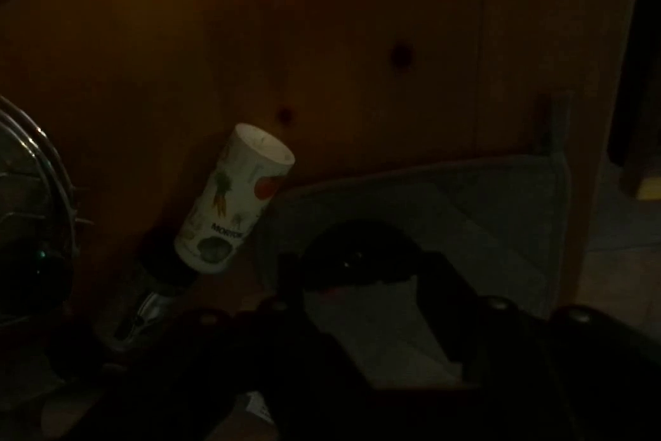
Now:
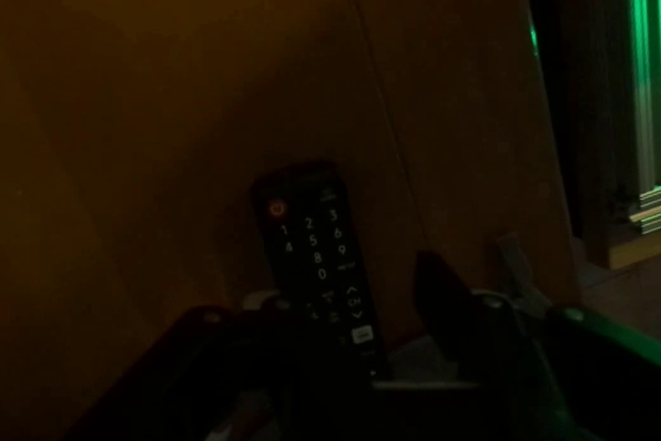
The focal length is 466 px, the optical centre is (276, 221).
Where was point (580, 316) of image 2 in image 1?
on the gripper
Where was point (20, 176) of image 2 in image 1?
out of view
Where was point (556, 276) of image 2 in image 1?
[581, 160]
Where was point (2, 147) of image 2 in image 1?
out of view
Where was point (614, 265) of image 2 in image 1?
[642, 196]
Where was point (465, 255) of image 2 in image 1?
[507, 117]
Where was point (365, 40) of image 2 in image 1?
out of view
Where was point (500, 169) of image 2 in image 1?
[567, 44]
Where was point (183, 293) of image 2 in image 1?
[257, 85]
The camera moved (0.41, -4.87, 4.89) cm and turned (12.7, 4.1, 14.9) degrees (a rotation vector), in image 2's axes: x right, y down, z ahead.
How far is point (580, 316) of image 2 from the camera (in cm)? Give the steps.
Match in image 1: it moves with the camera, so can't triangulate
Depth by eye ≈ 11.7 cm
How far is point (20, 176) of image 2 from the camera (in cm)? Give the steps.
Match in image 1: out of view, so can't triangulate
Depth by eye ≈ 21.6 cm
